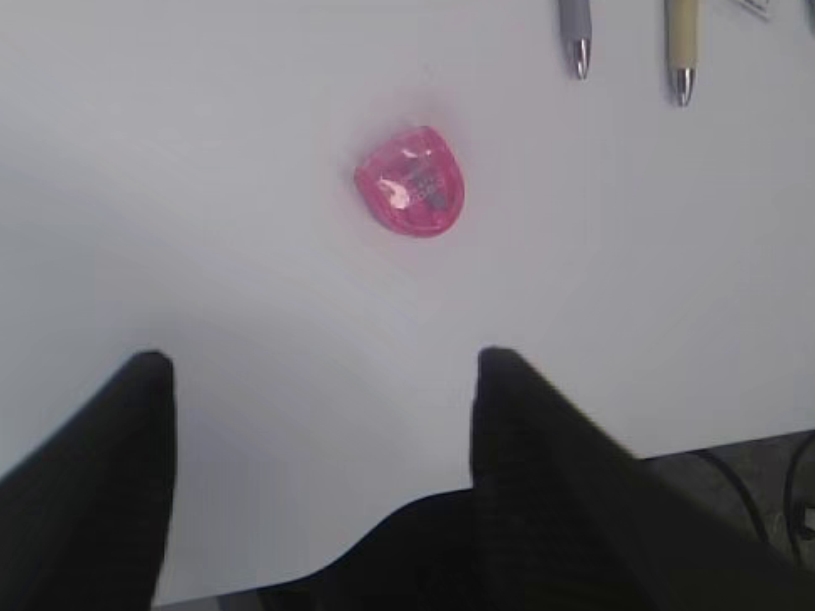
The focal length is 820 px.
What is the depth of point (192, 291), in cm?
31.1
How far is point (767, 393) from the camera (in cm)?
38.7
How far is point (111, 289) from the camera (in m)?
0.303
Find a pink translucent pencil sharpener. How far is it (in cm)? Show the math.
Position in the image: (408, 182)
Opposite edges: (389, 141), (439, 232)
Size in the image = √((439 − 389)² + (232 − 141)²) = 104 px
Actual size ≈ 4.0 cm
Distance from the camera = focal length × actual size ÷ size in the image = 820 × 4.0 ÷ 104 = 31.5 cm
